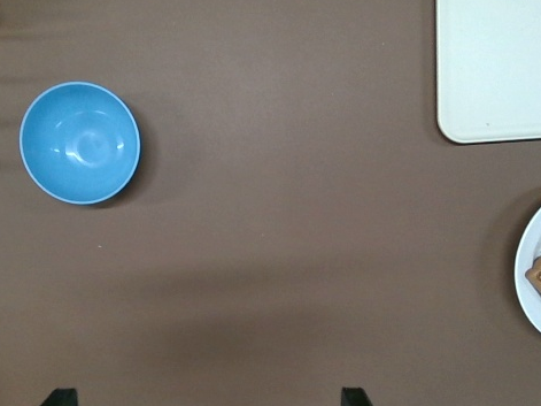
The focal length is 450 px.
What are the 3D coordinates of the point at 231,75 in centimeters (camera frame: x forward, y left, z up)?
(54.2, 4.8, 15.3)

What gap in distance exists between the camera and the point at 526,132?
575 mm

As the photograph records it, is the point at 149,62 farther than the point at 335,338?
No

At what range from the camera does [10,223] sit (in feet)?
1.74

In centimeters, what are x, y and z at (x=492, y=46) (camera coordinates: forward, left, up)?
(56.5, -26.6, 18.8)

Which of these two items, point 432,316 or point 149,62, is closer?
point 149,62

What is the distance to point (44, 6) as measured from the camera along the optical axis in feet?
1.70

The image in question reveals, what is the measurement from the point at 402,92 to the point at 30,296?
0.53 m

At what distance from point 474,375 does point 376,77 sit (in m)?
0.41

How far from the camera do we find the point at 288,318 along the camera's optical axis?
0.57 meters

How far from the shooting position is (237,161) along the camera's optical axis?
1.802 feet

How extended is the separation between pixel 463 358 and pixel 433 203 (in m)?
0.21

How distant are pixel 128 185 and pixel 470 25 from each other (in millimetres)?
457

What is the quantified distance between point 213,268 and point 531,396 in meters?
0.46

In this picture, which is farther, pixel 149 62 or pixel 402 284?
pixel 402 284

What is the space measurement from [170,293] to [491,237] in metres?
0.41

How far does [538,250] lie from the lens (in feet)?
1.87

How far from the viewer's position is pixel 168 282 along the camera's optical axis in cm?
55.1

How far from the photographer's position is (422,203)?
57.1cm

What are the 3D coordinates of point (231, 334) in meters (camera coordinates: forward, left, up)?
(0.562, 0.050, -0.168)

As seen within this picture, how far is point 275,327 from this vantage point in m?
0.57
